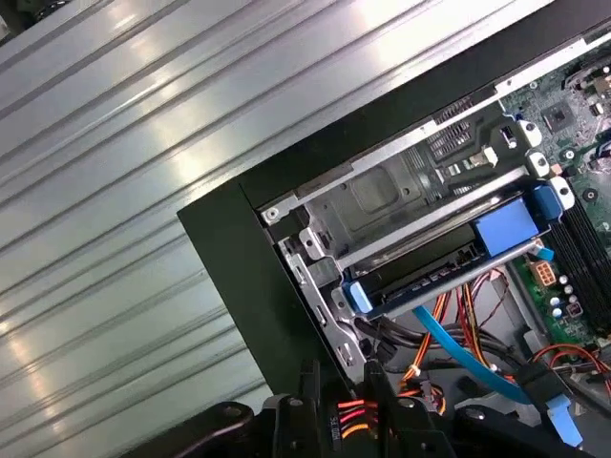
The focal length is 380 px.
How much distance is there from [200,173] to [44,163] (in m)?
0.166

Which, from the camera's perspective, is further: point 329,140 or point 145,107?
point 145,107

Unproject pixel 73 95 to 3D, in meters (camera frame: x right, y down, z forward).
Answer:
(-0.237, -0.142, 0.382)

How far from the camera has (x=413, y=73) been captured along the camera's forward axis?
36.2 cm

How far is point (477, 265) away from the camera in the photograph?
20.1 cm

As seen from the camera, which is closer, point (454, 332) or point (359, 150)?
point (359, 150)

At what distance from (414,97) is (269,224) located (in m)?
0.097

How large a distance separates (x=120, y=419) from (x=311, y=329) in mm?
303

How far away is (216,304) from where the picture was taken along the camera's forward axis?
14.85 inches

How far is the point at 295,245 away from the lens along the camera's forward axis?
0.676 feet

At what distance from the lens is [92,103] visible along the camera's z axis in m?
0.381

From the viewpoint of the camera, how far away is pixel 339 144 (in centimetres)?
19.0

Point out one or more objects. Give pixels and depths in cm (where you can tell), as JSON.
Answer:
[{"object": "wired plug", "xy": [346, 422]}, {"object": "disk", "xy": [420, 279], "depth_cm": 20.6}]

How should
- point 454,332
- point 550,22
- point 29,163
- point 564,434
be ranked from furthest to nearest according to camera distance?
point 29,163, point 454,332, point 550,22, point 564,434

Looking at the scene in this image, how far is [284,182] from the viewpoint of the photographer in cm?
19.1

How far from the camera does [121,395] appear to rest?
38.3cm

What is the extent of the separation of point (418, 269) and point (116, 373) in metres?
0.334

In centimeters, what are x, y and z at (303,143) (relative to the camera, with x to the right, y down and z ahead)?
(-0.1, -4.6, 19.4)
